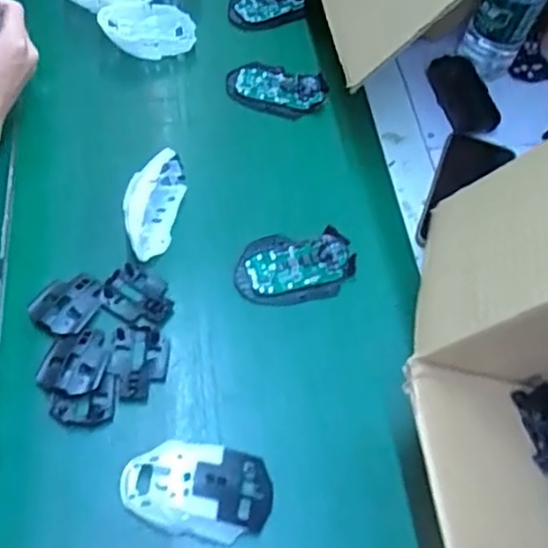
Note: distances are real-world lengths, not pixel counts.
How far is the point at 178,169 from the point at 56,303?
184mm

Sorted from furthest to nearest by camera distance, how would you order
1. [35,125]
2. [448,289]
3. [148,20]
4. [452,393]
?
[148,20] → [35,125] → [452,393] → [448,289]

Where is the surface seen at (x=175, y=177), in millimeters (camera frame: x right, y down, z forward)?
(-101, -99, 649)

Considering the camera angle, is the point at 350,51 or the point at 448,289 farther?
the point at 350,51

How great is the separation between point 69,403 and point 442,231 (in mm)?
345

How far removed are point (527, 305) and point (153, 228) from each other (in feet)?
1.159

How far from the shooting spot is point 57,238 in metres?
0.622

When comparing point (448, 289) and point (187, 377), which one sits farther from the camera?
point (187, 377)

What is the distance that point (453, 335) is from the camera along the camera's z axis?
447 mm

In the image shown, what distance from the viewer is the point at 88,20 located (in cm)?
81.7

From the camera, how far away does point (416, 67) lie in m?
0.780

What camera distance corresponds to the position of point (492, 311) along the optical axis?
1.421ft

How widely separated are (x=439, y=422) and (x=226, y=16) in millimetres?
551

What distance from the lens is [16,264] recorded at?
1.980 ft

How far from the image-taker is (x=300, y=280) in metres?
0.621

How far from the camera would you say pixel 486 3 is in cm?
72.3

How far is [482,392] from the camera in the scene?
536 mm

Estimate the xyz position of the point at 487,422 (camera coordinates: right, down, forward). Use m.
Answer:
(0.168, 0.116, 0.531)

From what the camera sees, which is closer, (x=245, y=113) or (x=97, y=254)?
(x=97, y=254)

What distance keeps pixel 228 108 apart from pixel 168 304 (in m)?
0.261

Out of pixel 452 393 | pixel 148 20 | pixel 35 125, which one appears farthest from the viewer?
pixel 148 20

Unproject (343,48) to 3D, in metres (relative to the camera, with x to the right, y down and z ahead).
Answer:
(0.067, -0.218, 0.619)

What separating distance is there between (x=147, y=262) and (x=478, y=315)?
309mm
